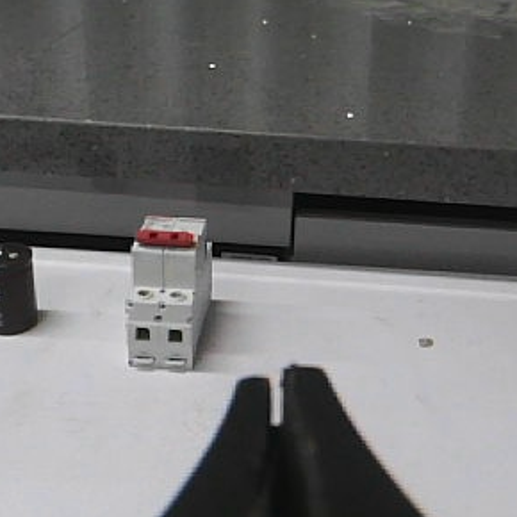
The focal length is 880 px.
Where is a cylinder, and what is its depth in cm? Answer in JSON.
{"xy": [4, 264], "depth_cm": 48.9}
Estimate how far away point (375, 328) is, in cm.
52.8
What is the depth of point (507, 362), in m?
0.500
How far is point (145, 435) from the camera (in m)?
0.429
